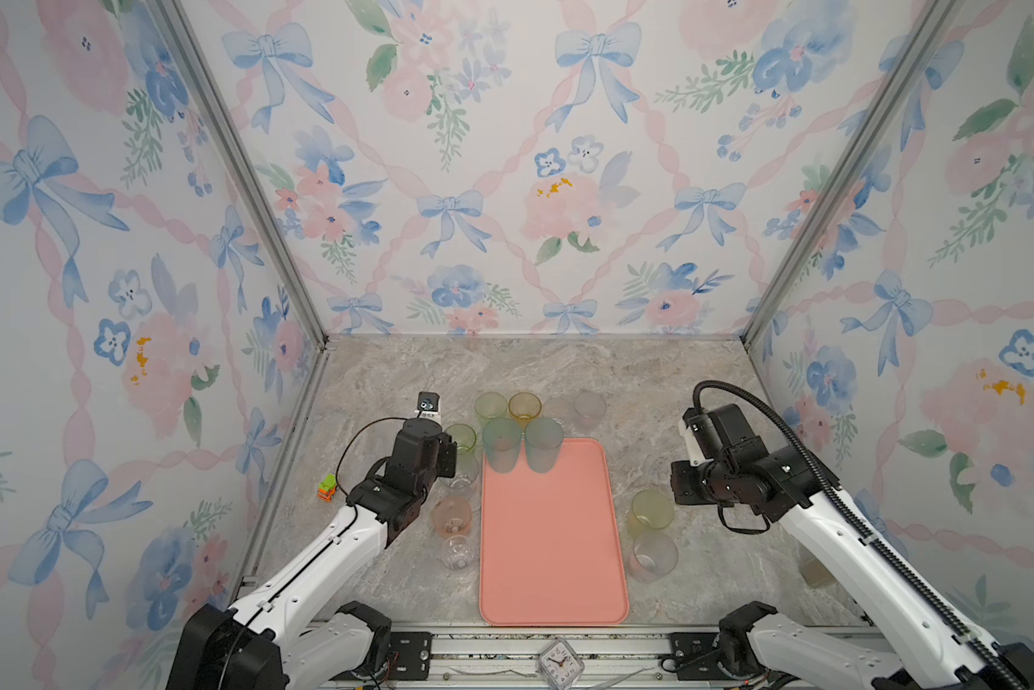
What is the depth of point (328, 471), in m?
0.98
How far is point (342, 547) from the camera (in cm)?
51.7
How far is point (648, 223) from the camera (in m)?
1.03
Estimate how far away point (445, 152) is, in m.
0.91
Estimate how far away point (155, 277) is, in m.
0.68
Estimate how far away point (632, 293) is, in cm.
118.3
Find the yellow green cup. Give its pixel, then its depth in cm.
(644, 515), 91.1 cm
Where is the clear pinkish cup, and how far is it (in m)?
(653, 556), 0.861 m
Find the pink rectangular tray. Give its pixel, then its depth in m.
(550, 555), 0.858 m
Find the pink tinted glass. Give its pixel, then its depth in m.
(452, 518), 0.907 m
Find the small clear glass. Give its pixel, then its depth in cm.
(457, 553), 86.7 cm
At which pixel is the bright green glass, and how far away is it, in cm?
(464, 434), 96.5 cm
